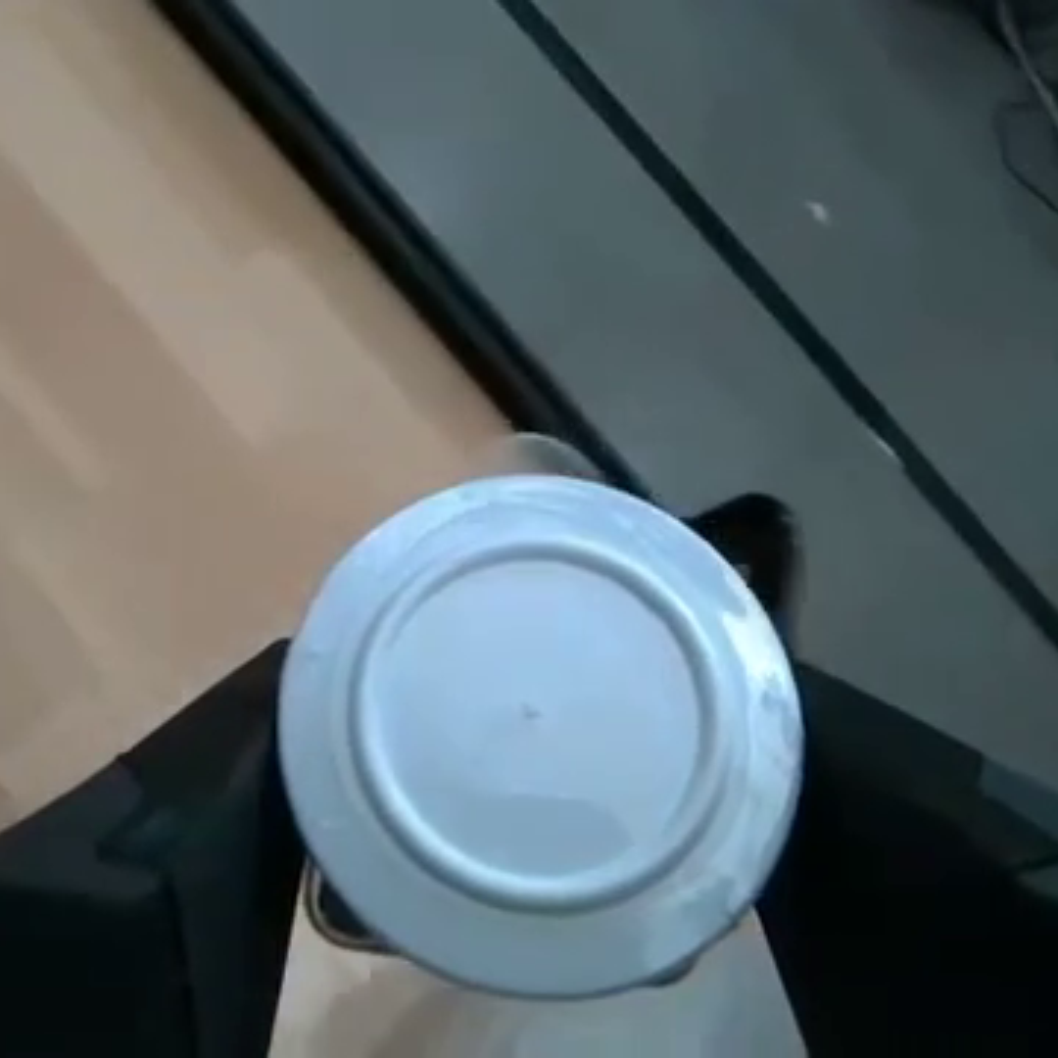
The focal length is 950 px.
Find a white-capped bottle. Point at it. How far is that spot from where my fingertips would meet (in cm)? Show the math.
Where the fingertips would meet: pixel (510, 682), depth ~ 10.9 cm
White-capped bottle: pixel (539, 730), depth ~ 8.3 cm
Ahead = object depth - fingertip depth = 8.3 - 10.9 = -2.6 cm
Right of the fingertips ~ 0.0 cm
Down from the fingertips ~ 0.0 cm
Distance = sqrt(ahead**2 + right**2 + down**2) = sqrt((-2.6)**2 + 0.0**2 + 0.0**2) = 2.6 cm
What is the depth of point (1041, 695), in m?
1.971
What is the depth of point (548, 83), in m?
1.917
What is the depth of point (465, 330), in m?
0.414
